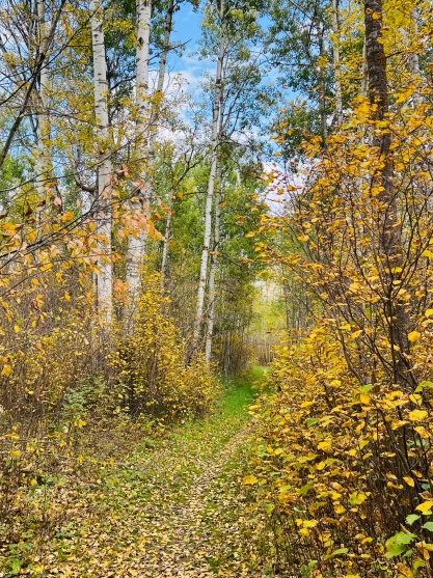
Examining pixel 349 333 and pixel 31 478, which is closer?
pixel 349 333

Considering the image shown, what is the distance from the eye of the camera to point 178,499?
20.2 ft

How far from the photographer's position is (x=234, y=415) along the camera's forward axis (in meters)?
13.7

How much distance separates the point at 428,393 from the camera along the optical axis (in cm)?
298

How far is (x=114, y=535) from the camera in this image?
15.7 feet

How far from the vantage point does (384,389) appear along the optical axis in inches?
110

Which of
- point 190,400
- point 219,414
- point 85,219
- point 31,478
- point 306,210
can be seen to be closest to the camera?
point 85,219

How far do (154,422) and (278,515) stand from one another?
4911mm

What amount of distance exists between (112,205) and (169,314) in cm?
880

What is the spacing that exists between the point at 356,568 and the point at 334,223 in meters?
2.64

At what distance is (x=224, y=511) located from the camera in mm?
5748

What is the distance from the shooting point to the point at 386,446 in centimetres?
338

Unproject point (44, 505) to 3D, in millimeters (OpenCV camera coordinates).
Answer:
(-1930, 2416, 4594)

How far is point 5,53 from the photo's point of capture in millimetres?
4002

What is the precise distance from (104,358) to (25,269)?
5.40m

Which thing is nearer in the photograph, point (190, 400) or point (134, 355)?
point (134, 355)

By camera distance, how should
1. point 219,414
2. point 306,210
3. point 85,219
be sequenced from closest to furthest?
point 85,219, point 306,210, point 219,414

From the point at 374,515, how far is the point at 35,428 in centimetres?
454

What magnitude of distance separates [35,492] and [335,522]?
11.5ft

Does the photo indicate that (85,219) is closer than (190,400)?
Yes

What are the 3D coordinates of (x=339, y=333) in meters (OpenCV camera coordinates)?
(1.00, 0.36, 3.40)

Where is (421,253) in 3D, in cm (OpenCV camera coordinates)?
(138, -24, 281)

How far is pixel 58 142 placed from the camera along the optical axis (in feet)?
29.5
